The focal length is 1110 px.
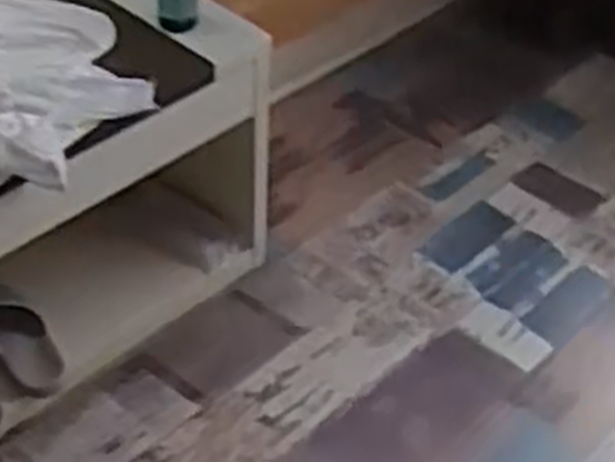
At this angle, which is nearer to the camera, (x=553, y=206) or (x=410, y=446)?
(x=410, y=446)

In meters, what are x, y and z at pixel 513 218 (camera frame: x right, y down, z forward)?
(0.385, -0.023, 2.072)

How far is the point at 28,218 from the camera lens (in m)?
1.436

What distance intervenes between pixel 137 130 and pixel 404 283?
0.613 meters

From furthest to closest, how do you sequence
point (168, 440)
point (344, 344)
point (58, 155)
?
point (344, 344) → point (168, 440) → point (58, 155)

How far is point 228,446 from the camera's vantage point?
64.58 inches

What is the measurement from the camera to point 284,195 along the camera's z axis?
2.111m

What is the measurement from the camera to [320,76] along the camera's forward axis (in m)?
2.357

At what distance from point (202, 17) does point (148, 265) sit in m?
0.434

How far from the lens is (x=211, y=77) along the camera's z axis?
1608mm

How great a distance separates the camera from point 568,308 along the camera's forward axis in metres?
1.910

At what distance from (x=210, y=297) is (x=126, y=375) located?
225mm

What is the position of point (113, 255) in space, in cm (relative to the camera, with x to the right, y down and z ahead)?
(-32.0, 4.2, 182.9)

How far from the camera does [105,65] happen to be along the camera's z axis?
4.954 ft

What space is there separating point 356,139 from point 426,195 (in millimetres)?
176

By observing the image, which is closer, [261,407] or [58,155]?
[58,155]

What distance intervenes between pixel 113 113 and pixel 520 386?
0.778 m

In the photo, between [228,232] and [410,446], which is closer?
[410,446]

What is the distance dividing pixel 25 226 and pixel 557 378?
874 mm

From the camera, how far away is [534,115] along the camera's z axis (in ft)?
7.325

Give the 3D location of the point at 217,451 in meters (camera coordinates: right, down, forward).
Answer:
(-0.135, 0.329, 1.633)

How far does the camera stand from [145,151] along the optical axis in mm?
1547

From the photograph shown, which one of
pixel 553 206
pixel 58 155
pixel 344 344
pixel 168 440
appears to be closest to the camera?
pixel 58 155
